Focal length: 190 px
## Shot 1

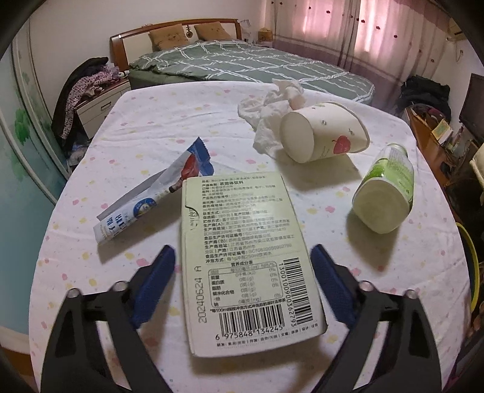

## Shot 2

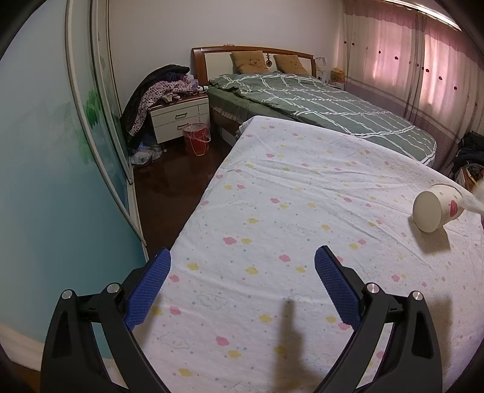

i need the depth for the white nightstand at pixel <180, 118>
Around 156.1 cm.
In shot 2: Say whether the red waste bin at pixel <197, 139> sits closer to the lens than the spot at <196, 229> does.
No.
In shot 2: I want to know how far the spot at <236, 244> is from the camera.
Around 15.9 cm.
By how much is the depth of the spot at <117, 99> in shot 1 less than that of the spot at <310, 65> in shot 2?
92.1 cm.
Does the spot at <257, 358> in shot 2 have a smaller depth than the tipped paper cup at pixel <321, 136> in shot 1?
Yes.
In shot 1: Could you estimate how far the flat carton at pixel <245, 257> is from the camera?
Around 9.9 cm.
